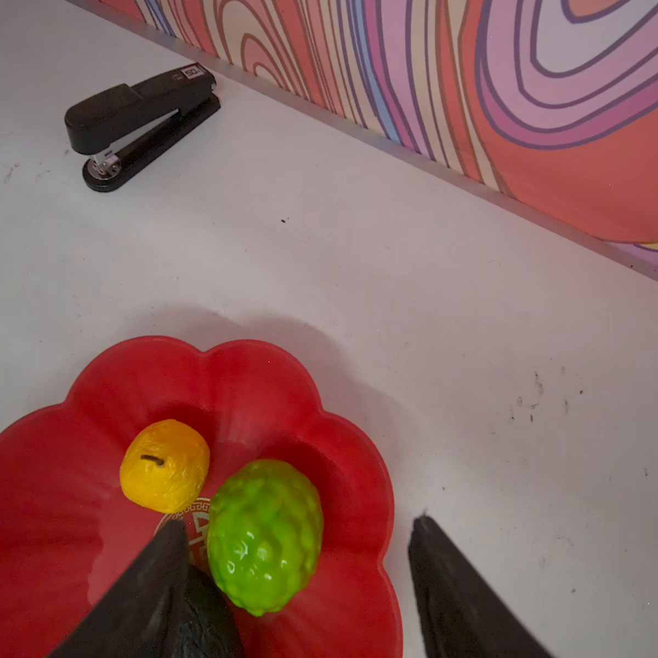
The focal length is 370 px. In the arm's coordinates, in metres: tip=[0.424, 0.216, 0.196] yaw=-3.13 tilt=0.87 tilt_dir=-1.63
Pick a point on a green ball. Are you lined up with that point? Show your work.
Green ball: at (263, 536)
Where the gripper would land, going straight down: (277, 515)
Gap right in the image ≈ -0.007 m
Gap up in the image ≈ -0.009 m
Image right, in the arm's axes = (cos(yaw), sin(yaw)) = (cos(-3.13), sin(-3.13)) = (-1.000, -0.012)
Image up, in the arm's axes = (-sin(yaw), cos(yaw)) = (0.012, -1.000)
Move = gap right × image right + gap up × image up = -0.007 × (-1.000, -0.012) + (-0.009) × (0.012, -1.000) = (0.007, 0.009) m
Target = tip + move = (0.424, 0.216) + (0.007, 0.009) = (0.431, 0.225) m
Length of the move = √(0.007² + 0.009²) = 0.011 m
Lined up (within 0.02 m)? 0.011 < 0.02, so yes
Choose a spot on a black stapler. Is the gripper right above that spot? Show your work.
Black stapler: at (141, 123)
Where the gripper would land, going straight down: (277, 515)
Gap right in the image ≈ -0.124 m
Gap up in the image ≈ 0.292 m
Image right, in the arm's axes = (cos(yaw), sin(yaw)) = (cos(-3.13), sin(-3.13)) = (-1.000, -0.012)
Image up, in the arm's axes = (-sin(yaw), cos(yaw)) = (0.012, -1.000)
Move = gap right × image right + gap up × image up = -0.124 × (-1.000, -0.012) + 0.292 × (0.012, -1.000) = (0.128, -0.291) m
Target = tip + move = (0.424, 0.216) + (0.128, -0.291) = (0.552, -0.075) m
Length of the move = √(0.128² + (-0.291)²) = 0.318 m
Lined up (within 0.02 m)? 0.318 ≥ 0.02, so no
